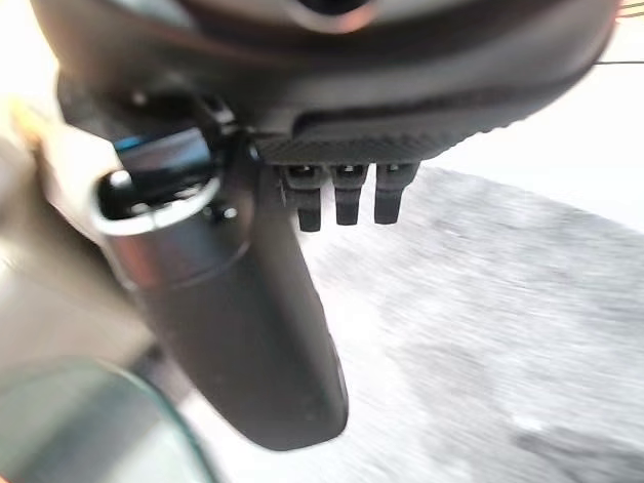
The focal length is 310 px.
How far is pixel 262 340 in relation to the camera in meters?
0.069

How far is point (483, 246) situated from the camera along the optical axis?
0.489m

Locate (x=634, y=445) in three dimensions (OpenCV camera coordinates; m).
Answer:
(0.321, 0.210, 0.306)

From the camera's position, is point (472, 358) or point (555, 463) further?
point (472, 358)

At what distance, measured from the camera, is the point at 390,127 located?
5.7cm

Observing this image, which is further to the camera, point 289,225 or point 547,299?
point 547,299

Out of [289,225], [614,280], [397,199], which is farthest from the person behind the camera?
[614,280]

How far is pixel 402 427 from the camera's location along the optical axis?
1.295 feet

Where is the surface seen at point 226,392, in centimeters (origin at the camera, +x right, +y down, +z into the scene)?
(-2.4, 3.8, 7.6)

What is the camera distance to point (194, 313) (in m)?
0.062

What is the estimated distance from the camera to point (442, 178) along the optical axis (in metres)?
0.604

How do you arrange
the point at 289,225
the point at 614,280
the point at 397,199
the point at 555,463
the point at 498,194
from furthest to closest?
the point at 498,194 → the point at 614,280 → the point at 555,463 → the point at 397,199 → the point at 289,225

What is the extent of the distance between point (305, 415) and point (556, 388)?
0.403 metres

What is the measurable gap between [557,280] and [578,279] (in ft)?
0.077

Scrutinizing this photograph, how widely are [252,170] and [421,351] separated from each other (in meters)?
0.444

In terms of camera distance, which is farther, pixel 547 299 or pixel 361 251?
pixel 361 251

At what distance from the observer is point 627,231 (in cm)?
41.9

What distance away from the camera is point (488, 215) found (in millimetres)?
517

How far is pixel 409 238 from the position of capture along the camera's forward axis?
55.5cm

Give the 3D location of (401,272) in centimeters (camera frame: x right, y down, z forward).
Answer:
(13.4, 5.2, 52.4)

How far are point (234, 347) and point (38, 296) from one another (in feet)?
1.905

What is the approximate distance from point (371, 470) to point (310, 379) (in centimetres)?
39.7

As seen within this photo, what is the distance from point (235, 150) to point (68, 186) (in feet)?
1.899
